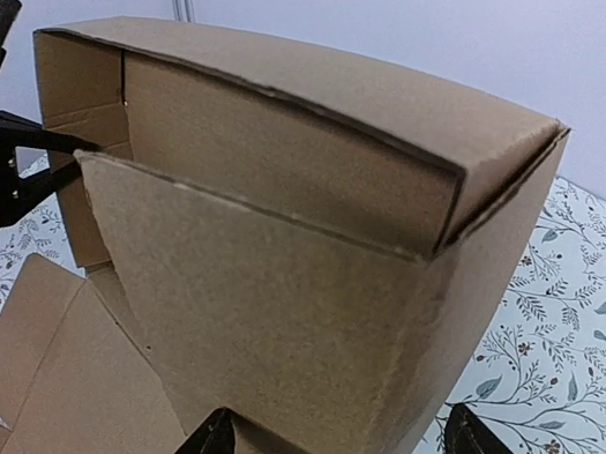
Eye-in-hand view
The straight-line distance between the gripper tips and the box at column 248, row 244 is 6 centimeters.
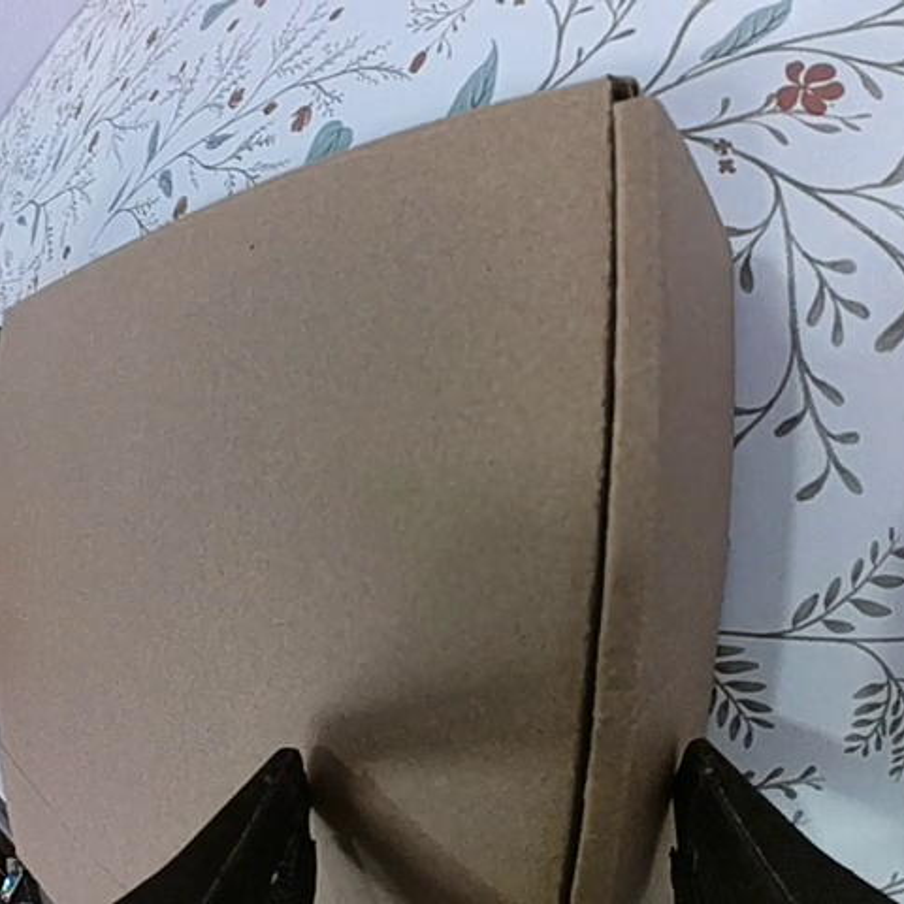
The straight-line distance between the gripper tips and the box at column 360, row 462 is 5 centimeters.
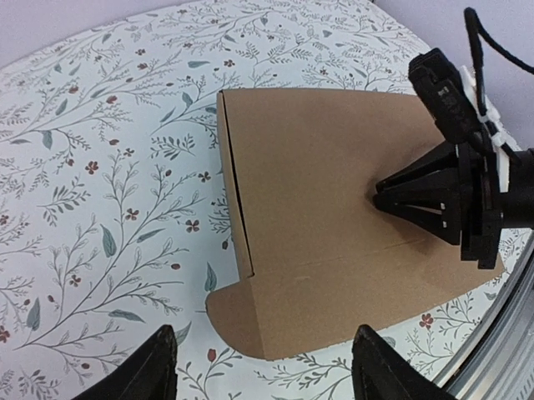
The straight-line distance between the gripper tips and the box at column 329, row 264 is 12 centimeters.
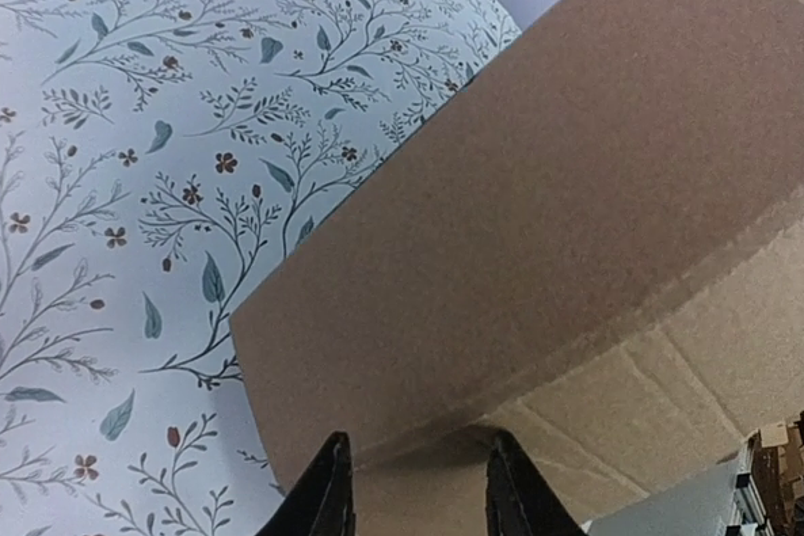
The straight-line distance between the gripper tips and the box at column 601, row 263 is 6 centimeters.
